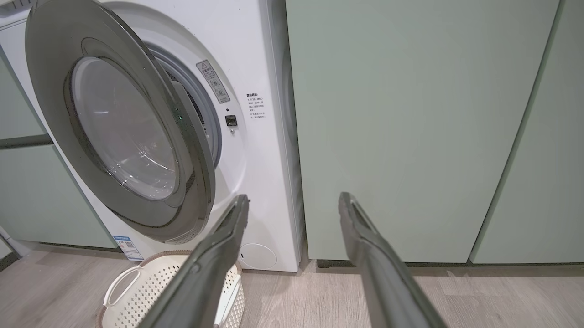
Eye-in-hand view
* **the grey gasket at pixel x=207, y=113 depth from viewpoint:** 46.1 cm
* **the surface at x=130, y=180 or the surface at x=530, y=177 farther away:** the surface at x=130, y=180
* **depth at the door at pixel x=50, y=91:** 44.0 cm
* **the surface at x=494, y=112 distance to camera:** 38.4 cm
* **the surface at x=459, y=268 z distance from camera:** 63.5 cm
